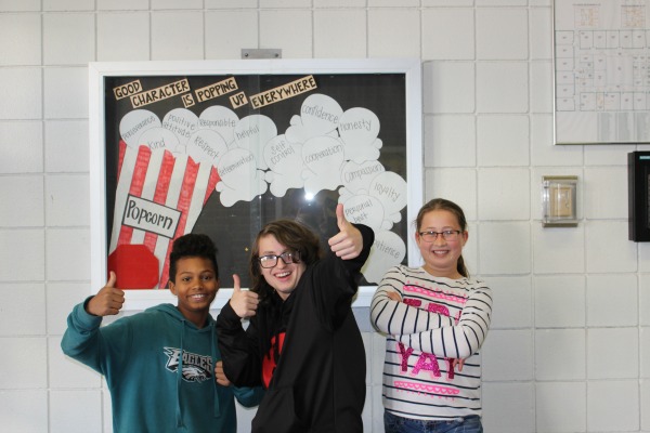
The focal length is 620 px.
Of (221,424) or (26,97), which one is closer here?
(221,424)

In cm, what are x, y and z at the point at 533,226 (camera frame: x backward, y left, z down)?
(-205, -69, 3)

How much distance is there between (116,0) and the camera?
2.04 meters

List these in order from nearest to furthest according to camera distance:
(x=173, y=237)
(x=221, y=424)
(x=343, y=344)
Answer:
1. (x=343, y=344)
2. (x=221, y=424)
3. (x=173, y=237)

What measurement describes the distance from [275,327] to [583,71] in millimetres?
1354

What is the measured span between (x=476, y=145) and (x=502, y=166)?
110 millimetres

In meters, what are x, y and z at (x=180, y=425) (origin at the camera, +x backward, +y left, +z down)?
(-1.56, 0.36, 0.53)

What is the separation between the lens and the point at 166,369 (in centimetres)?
158

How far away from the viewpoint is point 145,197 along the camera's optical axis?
2.03 meters

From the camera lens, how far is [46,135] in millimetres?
2045

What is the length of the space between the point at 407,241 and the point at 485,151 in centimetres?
40

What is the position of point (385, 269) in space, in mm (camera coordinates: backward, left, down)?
(-2031, -198, 173)

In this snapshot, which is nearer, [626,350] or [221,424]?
[221,424]

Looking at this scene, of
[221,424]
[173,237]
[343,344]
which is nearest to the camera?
[343,344]

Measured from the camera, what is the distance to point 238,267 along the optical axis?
80.0 inches

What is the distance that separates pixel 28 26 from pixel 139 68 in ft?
1.33

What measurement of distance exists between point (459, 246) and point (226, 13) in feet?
3.53

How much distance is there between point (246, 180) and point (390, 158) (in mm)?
479

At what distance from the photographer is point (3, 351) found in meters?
2.03

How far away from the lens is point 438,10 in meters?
2.05

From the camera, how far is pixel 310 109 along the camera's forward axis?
203 cm

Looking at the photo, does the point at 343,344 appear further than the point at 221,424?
No

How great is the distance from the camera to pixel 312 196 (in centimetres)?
202
